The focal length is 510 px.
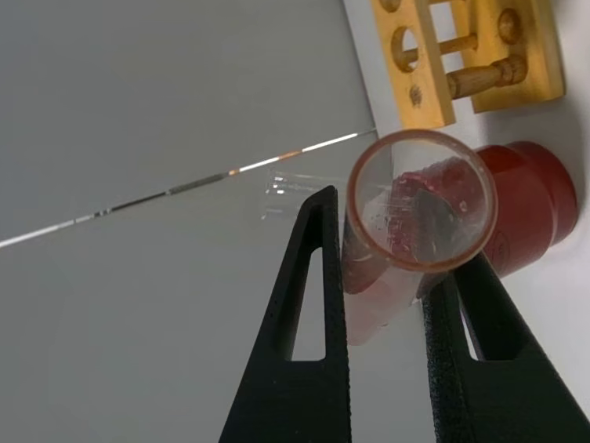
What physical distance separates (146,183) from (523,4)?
296 mm

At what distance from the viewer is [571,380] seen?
341 millimetres

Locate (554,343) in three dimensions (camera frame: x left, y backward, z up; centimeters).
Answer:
(-18.5, -34.6, -8.7)

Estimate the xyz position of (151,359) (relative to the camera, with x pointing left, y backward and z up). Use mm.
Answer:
(117, -426, -114)

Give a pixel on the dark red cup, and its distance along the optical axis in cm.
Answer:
[531,199], 27.0 cm

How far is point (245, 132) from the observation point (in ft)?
1.427

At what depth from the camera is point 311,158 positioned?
0.456 metres

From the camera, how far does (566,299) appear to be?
1.052 ft

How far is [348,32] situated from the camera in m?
0.457

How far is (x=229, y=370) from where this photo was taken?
450mm

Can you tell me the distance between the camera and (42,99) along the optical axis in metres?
0.384

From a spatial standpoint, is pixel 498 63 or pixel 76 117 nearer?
pixel 498 63

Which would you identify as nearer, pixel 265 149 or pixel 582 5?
pixel 582 5

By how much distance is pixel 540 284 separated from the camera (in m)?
0.339

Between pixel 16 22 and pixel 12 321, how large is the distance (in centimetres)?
21.7

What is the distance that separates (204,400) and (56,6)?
0.332 metres

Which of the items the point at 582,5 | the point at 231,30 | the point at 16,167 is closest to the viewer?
the point at 582,5

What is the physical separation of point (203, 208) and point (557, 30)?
29.0 cm
